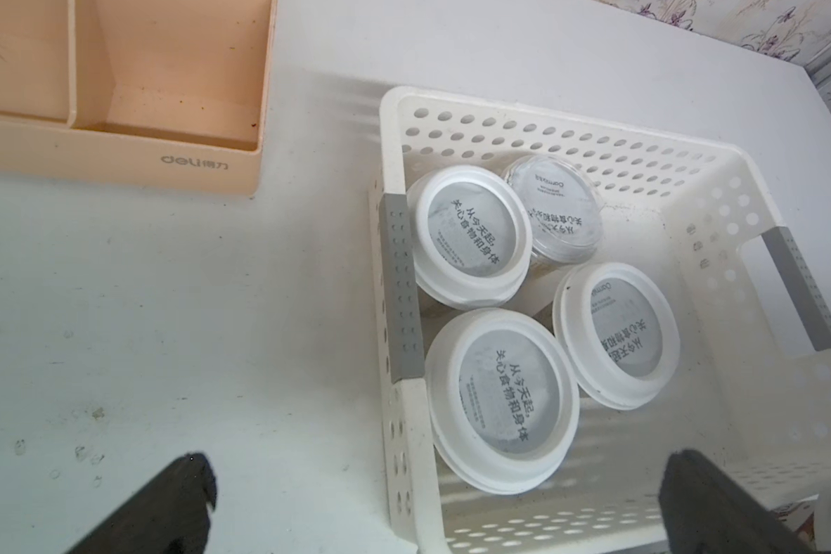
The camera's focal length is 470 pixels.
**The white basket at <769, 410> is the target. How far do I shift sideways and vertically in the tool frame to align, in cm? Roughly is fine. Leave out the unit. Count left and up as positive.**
[-23, -18]

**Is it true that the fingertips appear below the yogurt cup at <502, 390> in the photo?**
yes

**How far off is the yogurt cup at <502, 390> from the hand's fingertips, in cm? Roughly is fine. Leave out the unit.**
12

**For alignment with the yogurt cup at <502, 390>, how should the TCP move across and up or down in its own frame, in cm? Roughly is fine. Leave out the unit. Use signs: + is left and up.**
[-3, -8]

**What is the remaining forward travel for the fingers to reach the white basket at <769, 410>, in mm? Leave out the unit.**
169

